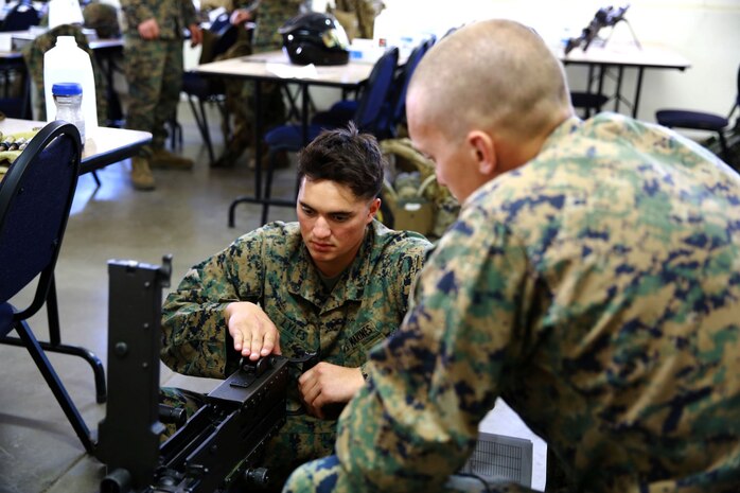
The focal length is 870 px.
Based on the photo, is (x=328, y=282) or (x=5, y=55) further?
(x=5, y=55)

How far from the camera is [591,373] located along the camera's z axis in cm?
100

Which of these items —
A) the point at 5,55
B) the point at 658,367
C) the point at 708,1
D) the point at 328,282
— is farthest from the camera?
the point at 708,1

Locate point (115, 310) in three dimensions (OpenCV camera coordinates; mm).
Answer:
(-330, 82, 1130)

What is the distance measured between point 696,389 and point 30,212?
152 cm

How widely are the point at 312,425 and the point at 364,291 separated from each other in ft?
1.10

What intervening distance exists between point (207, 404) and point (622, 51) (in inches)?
218

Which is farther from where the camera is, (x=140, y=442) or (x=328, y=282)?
(x=328, y=282)

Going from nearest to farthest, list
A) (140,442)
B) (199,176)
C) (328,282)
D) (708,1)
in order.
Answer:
(140,442) < (328,282) < (199,176) < (708,1)

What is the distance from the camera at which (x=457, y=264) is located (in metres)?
0.98

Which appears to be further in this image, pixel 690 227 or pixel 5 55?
pixel 5 55

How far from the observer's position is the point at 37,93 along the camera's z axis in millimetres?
4742

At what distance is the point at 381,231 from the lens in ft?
6.69

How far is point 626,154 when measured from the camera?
1044mm

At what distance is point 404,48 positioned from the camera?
5.50m

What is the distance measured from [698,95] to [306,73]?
427 cm

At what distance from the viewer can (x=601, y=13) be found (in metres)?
6.16

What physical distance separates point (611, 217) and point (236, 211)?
3989 millimetres

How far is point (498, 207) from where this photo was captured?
0.98m

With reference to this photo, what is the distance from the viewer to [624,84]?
7324 millimetres

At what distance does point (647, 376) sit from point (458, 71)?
42 centimetres

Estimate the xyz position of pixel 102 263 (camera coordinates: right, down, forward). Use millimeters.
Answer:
(-1184, 75, 3855)

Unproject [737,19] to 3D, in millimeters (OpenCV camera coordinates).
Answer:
(2999, -1852, 7117)
